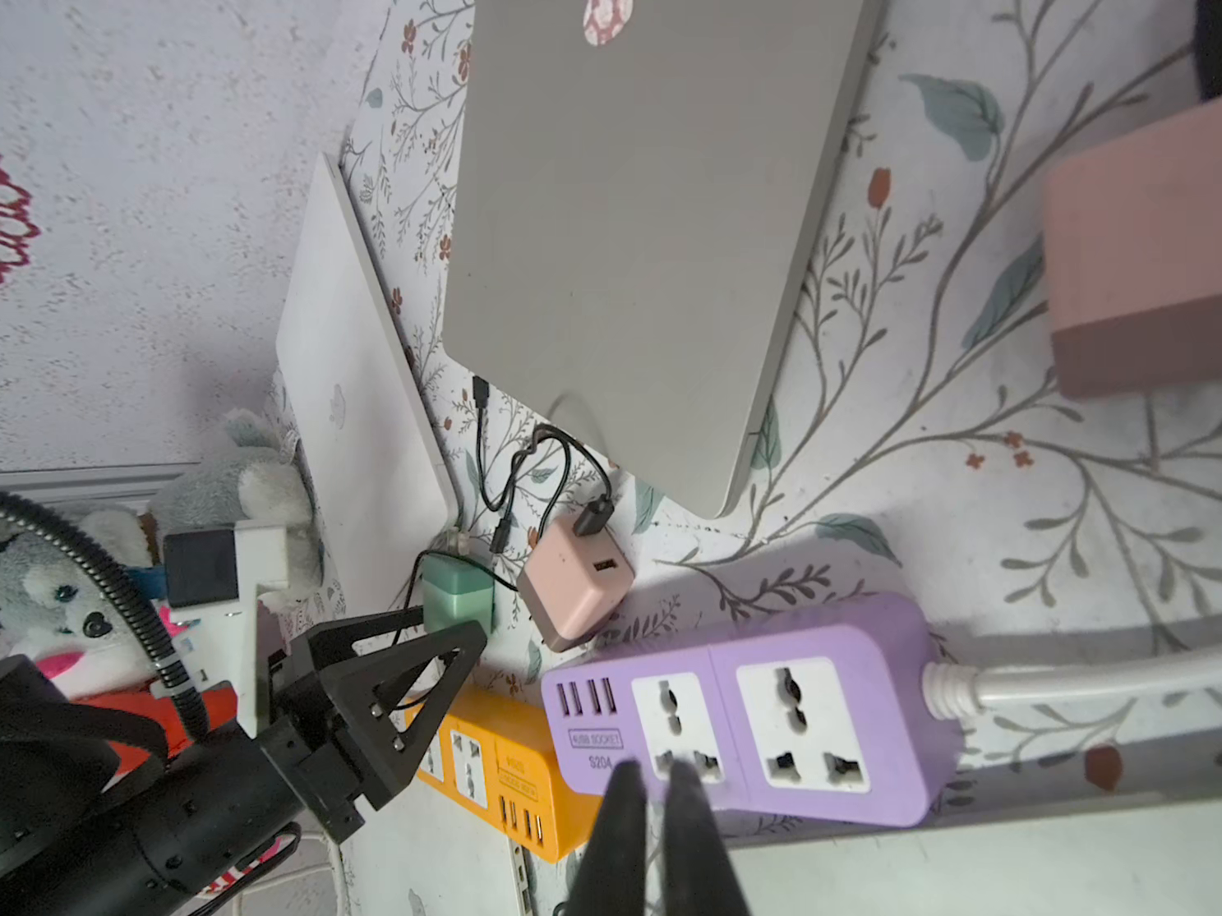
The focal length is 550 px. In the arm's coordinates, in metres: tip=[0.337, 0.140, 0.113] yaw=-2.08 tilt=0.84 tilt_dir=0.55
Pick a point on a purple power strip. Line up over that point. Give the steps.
Purple power strip: pixel (784, 700)
Spot straight below the gripper: (847, 671)
Offset right in the picture ≈ -0.019 m
Offset up in the picture ≈ -0.014 m
Picture right, in the arm's axes = (cos(yaw), sin(yaw)) = (cos(-2.08), sin(-2.08)) = (-0.487, -0.873)
Picture up, in the arm's axes = (-sin(yaw), cos(yaw)) = (0.873, -0.487)
Move = offset right · picture right + offset up · picture up = -0.019 · (-0.487, -0.873) + (-0.014) · (0.873, -0.487) = (-0.003, 0.023) m
Target = tip + move = (0.337, 0.140) + (-0.003, 0.023) = (0.334, 0.163) m
Distance to move = √((-0.003)² + 0.023²) = 0.023 m
Lined up already (within 0.02 m)? 0.023 ≥ 0.02, so no
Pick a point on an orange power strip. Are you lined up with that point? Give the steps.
Orange power strip: pixel (488, 765)
Spot straight below the gripper: (847, 671)
Offset right in the picture ≈ -0.189 m
Offset up in the picture ≈ -0.103 m
Picture right, in the arm's axes = (cos(yaw), sin(yaw)) = (cos(-2.08), sin(-2.08)) = (-0.487, -0.873)
Picture up, in the arm's axes = (-sin(yaw), cos(yaw)) = (0.873, -0.487)
Move = offset right · picture right + offset up · picture up = -0.189 · (-0.487, -0.873) + (-0.103) · (0.873, -0.487) = (0.002, 0.215) m
Target = tip + move = (0.337, 0.140) + (0.002, 0.215) = (0.339, 0.355) m
Distance to move = √(0.002² + 0.215²) = 0.215 m
Lined up (within 0.02 m)? 0.215 ≥ 0.02, so no
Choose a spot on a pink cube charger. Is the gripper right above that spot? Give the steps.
Pink cube charger: pixel (1205, 264)
Spot straight below the gripper: (847, 671)
Offset right in the picture ≈ 0.061 m
Offset up in the picture ≈ 0.087 m
Picture right, in the arm's axes = (cos(yaw), sin(yaw)) = (cos(-2.08), sin(-2.08)) = (-0.487, -0.873)
Picture up, in the arm's axes = (-sin(yaw), cos(yaw)) = (0.873, -0.487)
Move = offset right · picture right + offset up · picture up = 0.061 · (-0.487, -0.873) + 0.087 · (0.873, -0.487) = (0.046, -0.096) m
Target = tip + move = (0.337, 0.140) + (0.046, -0.096) = (0.383, 0.044) m
Distance to move = √(0.046² + (-0.096)²) = 0.106 m
Lined up (within 0.02 m)? 0.106 ≥ 0.02, so no
